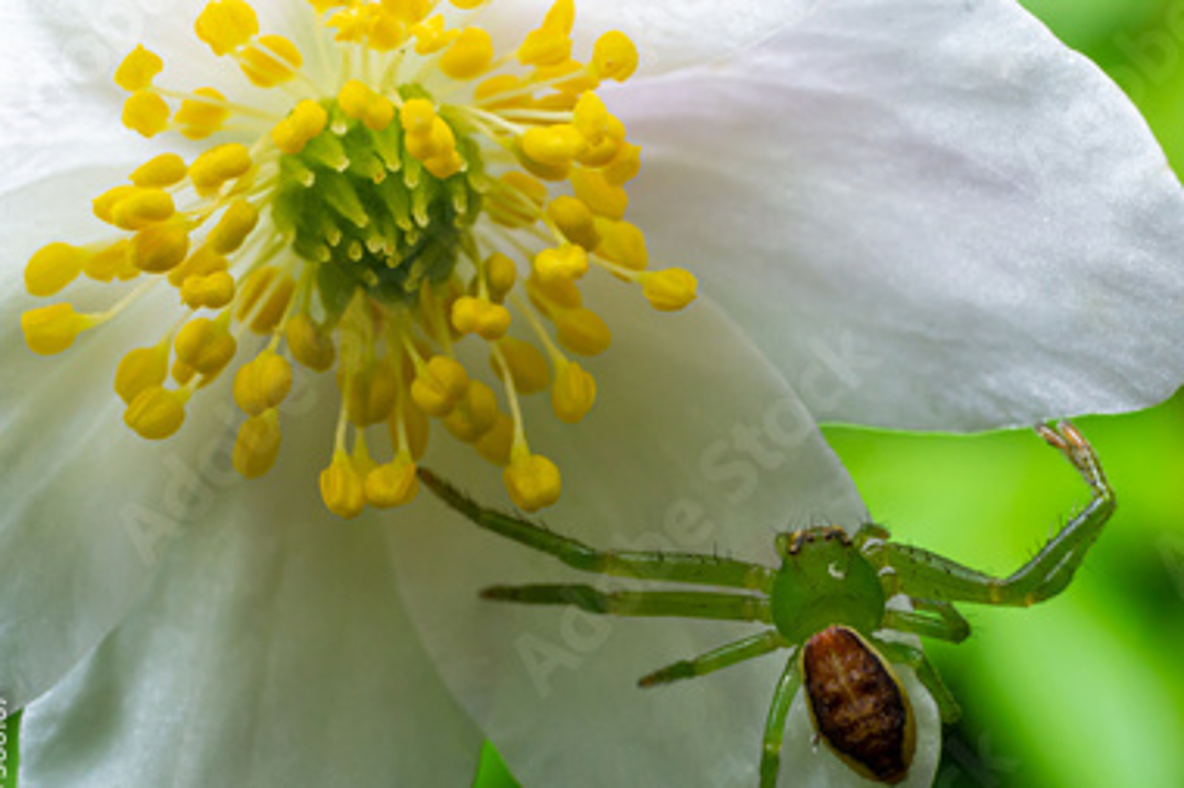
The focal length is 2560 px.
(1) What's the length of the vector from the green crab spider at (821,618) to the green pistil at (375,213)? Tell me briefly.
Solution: Around 0.6in.
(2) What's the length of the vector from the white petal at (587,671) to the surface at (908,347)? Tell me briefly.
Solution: Around 0.4in.
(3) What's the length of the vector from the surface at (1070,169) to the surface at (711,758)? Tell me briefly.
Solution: Around 0.6in.
